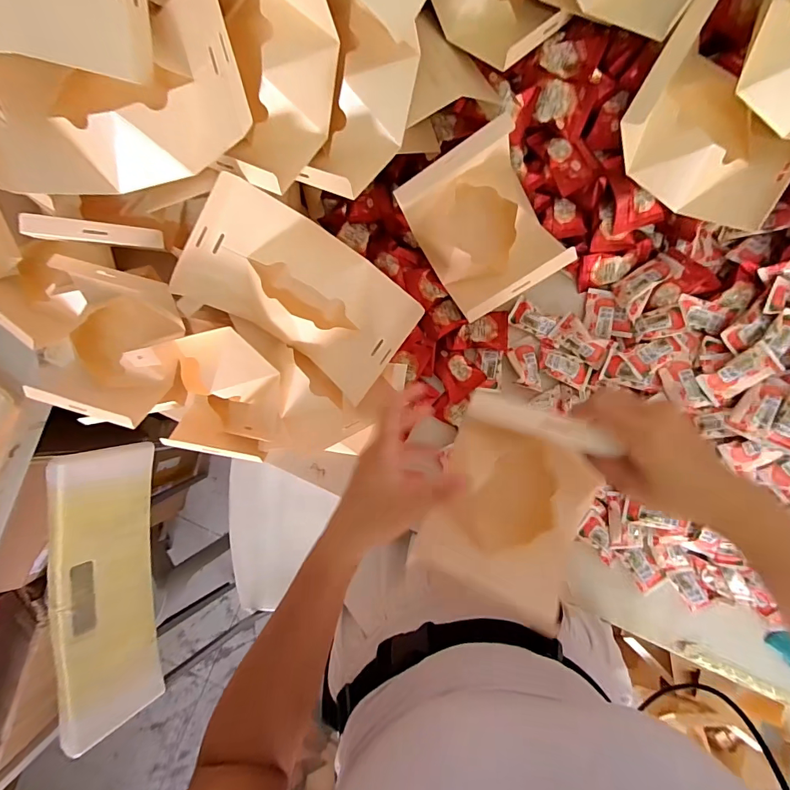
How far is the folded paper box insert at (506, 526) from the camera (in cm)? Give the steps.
Edges: (552, 414), (482, 597)
True size ≈ 15.3 cm
Apparent size = sqrt((552 - 482)^2 + (597 - 414)^2) = 196 px
Focal length ≈ 430 px
Distance = focal length * true size / apparent size = 430 * 15.3 / 196 = 33.6 cm
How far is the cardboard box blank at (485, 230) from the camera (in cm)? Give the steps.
Edges: (447, 152), (529, 289)
True size ≈ 17.2 cm
Apparent size = sqrt((529 - 447)^2 + (289 - 152)^2) = 160 px
Distance = focal length * true size / apparent size = 430 * 17.2 / 160 = 46.2 cm
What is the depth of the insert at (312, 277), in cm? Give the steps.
Edges: (194, 226), (398, 349)
True size ≈ 23.8 cm
Apparent size = sqrt((398 - 194)^2 + (349 - 226)^2) = 238 px
Distance = focal length * true size / apparent size = 430 * 23.8 / 238 = 43.0 cm
